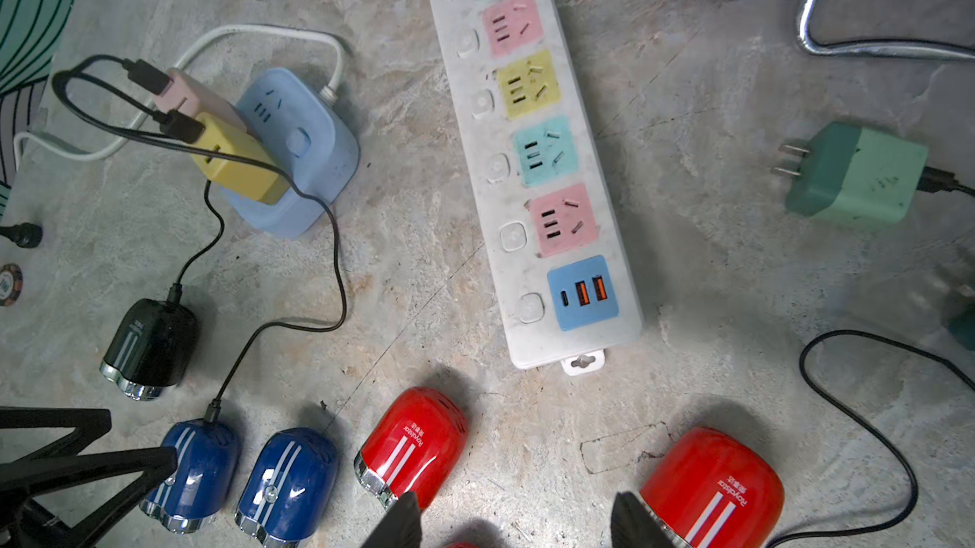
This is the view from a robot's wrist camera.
In this photo, the way the green charger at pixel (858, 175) must go, left or right, to reach the red shaver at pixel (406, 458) is left.
If the robot picked up the blue square socket block at pixel (585, 303), it would carry it to the red shaver by moving it to the left in the frame.
Along the image's vertical axis, the blue square socket block at pixel (585, 303) is displaced from the red shaver in this direction: up.
